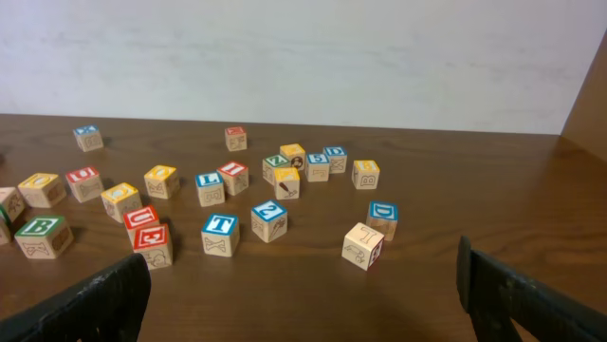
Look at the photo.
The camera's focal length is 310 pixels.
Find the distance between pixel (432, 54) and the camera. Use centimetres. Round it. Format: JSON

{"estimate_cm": 57}

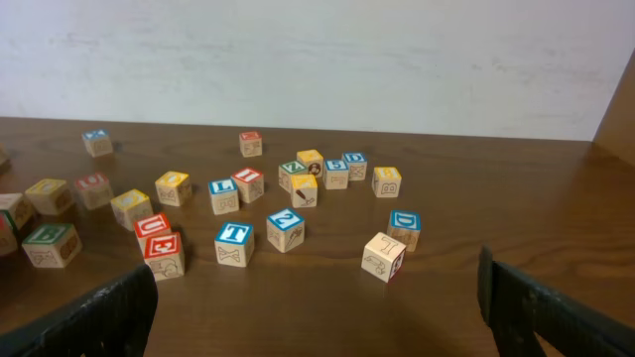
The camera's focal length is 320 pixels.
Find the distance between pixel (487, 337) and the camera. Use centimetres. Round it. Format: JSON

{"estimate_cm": 27}

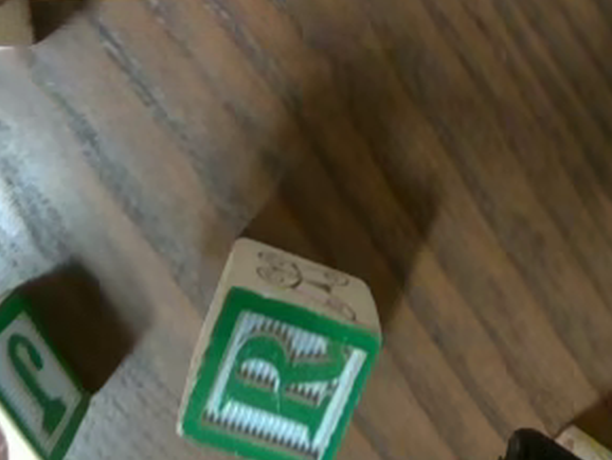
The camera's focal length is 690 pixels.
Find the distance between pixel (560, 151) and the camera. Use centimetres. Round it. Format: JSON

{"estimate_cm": 14}

